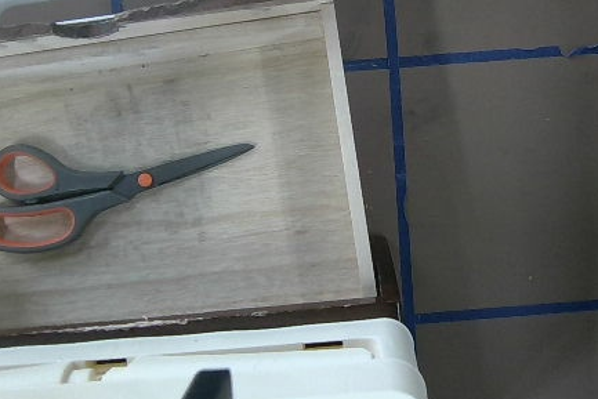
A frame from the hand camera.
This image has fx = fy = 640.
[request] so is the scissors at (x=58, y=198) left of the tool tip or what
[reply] Yes
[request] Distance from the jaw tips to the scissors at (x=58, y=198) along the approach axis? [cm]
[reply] Roughly 30.2 centimeters
